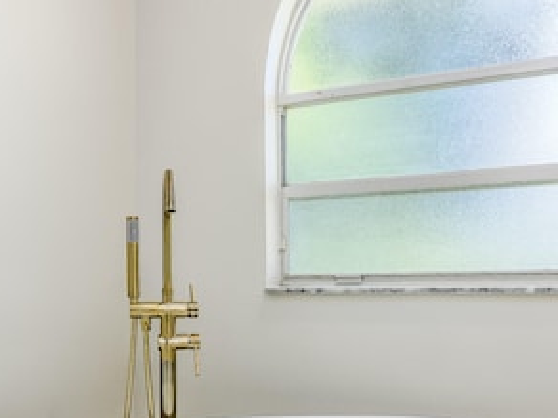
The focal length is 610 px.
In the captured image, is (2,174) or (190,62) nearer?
(2,174)

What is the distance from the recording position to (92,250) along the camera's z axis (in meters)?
1.81

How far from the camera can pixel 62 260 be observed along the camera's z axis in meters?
1.70

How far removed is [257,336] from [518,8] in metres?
1.14

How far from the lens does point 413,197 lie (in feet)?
5.71

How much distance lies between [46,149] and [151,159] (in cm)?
37

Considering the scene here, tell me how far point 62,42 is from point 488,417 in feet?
5.00

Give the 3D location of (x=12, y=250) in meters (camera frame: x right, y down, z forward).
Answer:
(-0.68, 0.11, 1.56)

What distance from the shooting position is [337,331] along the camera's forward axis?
1653 millimetres

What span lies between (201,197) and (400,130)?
62cm

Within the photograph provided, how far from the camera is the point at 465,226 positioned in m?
1.66

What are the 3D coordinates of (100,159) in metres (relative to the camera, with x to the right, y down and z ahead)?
(-0.54, -0.14, 1.87)

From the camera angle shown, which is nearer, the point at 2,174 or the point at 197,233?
the point at 2,174

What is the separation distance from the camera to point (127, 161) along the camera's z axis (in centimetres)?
198

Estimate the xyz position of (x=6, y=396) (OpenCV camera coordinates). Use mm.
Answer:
(-686, 474, 1491)

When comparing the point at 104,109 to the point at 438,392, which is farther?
the point at 104,109

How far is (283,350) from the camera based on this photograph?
67.3 inches

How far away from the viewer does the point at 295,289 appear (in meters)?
1.71

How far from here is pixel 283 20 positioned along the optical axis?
1907mm

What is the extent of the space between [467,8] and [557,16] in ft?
0.77

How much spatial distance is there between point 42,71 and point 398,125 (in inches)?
39.2
